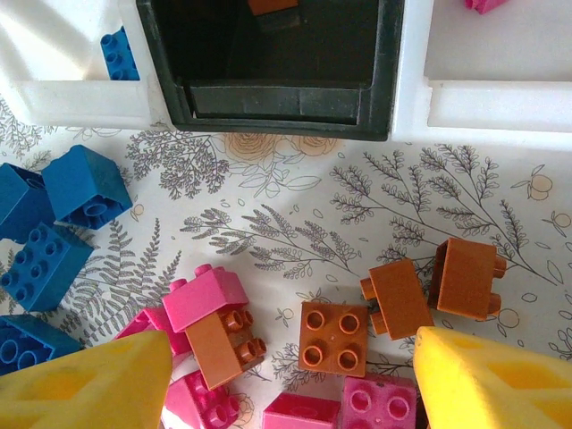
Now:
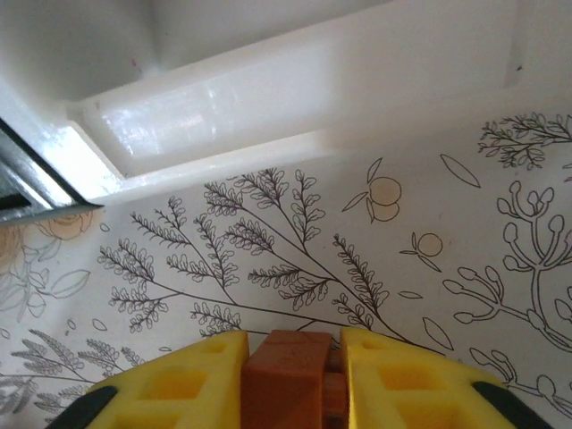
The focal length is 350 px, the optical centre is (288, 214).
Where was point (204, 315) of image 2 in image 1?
[398, 224]
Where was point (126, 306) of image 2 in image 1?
[342, 206]
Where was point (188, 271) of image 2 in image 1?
[395, 196]
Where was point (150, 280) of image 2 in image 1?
[365, 195]
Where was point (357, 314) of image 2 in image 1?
[505, 248]
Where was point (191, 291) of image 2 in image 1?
[394, 209]
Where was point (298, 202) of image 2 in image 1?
[482, 175]
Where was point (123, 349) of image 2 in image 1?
[332, 232]
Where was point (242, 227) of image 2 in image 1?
[441, 180]
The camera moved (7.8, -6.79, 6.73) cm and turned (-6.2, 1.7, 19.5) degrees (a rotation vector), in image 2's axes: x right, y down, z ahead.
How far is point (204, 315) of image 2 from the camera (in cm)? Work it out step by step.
Same point in image 1: (398, 224)
Lens distortion: small
With the camera's turn undone = (398, 224) rotated by (6.2, -1.7, -19.5) degrees = (378, 151)
Disparity in x = 378 - 204 = 174 px
Pixels from centre = 378 - 288 = 90 px
Depth = (focal length * move right - pixels from centre * move ahead) / disparity = (350 * 7.8 - 90 * 6.73) / 174 = (2730 - 605.7) / 174 = 2124.3 / 174 = 12.2 cm
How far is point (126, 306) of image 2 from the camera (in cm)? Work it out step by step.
Same point in image 1: (342, 206)
Lens distortion: small
With the camera's turn undone = (342, 206) rotated by (6.2, -1.7, -19.5) degrees = (320, 153)
Disparity in x = 320 - 126 = 194 px
Pixels from centre = 320 - 288 = 32 px
Depth = (focal length * move right - pixels from centre * move ahead) / disparity = (350 * 7.8 - 32 * 6.73) / 194 = (2730 - 215.36) / 194 = 2514.64 / 194 = 13.0 cm
